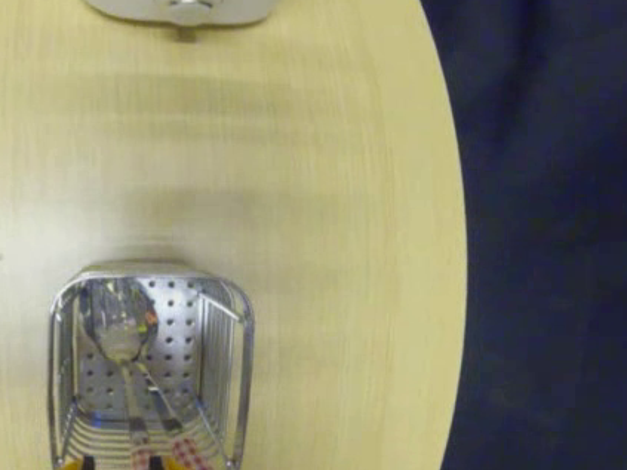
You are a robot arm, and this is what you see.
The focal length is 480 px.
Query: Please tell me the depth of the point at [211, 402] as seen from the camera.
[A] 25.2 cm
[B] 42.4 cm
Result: [A]
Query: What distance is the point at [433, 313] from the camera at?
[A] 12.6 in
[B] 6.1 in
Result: [A]
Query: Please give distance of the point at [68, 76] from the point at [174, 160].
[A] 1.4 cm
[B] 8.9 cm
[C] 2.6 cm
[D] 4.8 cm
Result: [B]
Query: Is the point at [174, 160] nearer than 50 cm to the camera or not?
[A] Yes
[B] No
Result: [A]
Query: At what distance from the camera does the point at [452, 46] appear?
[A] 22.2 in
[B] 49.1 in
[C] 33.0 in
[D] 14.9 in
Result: [C]
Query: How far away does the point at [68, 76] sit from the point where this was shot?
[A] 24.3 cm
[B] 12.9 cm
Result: [A]
